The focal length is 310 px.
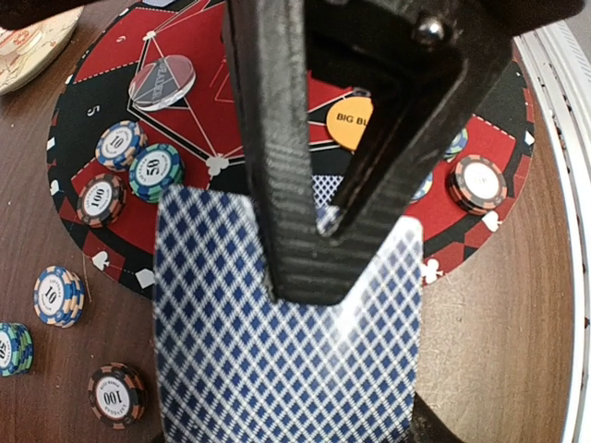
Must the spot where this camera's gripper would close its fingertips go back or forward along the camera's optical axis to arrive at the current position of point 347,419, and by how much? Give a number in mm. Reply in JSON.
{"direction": "back", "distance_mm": 31}

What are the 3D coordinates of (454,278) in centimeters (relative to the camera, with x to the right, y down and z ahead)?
(9.1, 2.9, 17.1)

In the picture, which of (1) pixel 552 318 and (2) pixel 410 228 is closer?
(2) pixel 410 228

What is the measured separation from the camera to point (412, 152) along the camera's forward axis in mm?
61

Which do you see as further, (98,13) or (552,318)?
(98,13)

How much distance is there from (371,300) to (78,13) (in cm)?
50.9

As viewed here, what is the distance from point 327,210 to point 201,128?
7.12 inches

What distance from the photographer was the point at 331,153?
199 millimetres

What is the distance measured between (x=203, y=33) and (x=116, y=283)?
0.243m

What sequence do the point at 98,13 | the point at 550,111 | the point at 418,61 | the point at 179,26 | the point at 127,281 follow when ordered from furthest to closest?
the point at 98,13
the point at 179,26
the point at 550,111
the point at 127,281
the point at 418,61

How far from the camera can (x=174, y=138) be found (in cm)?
21.1

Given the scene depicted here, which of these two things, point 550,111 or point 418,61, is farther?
point 550,111

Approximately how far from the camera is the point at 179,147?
20.7 cm

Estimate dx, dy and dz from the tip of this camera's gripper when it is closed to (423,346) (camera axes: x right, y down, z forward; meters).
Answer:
(0.067, 0.013, 0.067)

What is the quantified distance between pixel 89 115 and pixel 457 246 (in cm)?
32.0

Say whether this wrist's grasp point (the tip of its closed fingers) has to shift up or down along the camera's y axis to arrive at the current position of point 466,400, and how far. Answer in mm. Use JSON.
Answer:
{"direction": "down", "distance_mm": 47}

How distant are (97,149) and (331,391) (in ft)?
0.764

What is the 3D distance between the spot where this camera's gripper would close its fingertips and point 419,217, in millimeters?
129

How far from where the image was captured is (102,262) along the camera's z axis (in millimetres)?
180

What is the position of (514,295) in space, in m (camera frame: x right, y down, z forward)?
(0.135, 0.042, 0.165)

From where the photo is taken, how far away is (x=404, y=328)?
0.223 ft

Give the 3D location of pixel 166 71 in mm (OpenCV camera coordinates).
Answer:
(-119, -138, 228)

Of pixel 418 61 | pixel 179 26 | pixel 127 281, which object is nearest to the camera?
pixel 418 61

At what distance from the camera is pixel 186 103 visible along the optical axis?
22.2 centimetres

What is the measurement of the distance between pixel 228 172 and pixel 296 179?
0.500ft

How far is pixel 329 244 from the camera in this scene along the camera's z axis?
0.062 metres

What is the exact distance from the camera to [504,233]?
179mm
